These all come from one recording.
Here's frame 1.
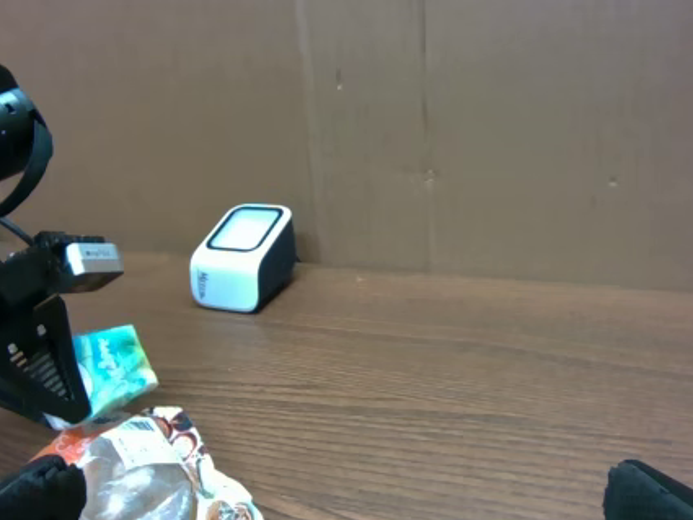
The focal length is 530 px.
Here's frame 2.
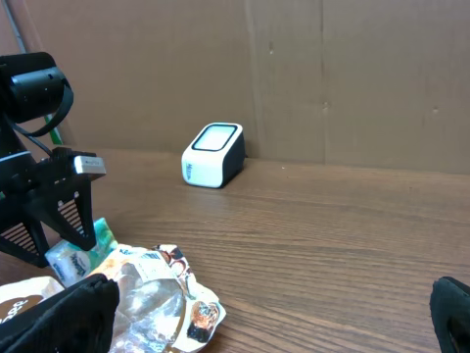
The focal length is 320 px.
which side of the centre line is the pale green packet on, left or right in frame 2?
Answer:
left
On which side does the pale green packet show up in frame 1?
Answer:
left
